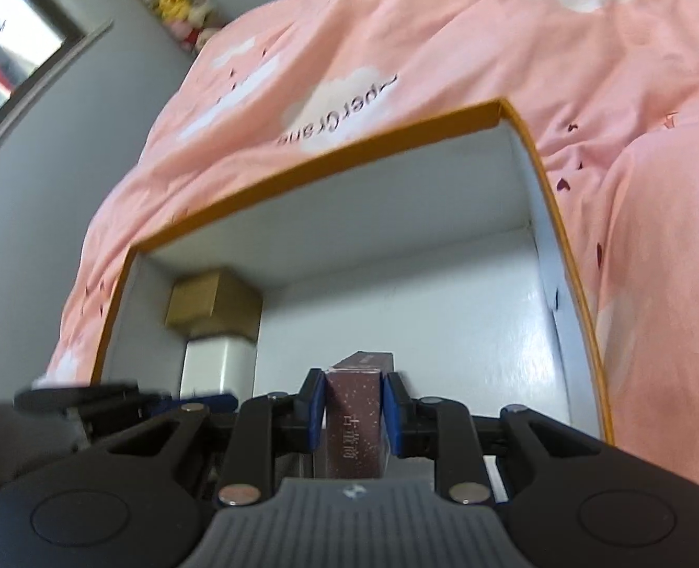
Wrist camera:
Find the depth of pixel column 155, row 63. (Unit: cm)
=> Around 155.5 cm
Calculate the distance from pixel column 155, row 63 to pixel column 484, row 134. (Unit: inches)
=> Around 78.9 in
